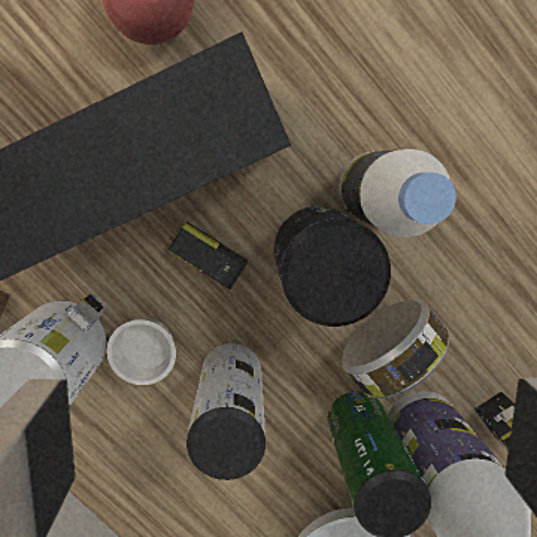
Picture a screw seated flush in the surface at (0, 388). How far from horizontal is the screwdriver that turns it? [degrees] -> ~90 deg
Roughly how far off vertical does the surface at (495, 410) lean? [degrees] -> ~0 deg
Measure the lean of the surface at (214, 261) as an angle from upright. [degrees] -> ~90 deg
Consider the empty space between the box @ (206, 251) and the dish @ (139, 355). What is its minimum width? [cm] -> ~6 cm
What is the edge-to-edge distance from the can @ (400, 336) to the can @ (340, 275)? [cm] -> ~4 cm
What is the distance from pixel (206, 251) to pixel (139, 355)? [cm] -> ~11 cm
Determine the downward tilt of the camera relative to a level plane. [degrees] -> ~78 deg
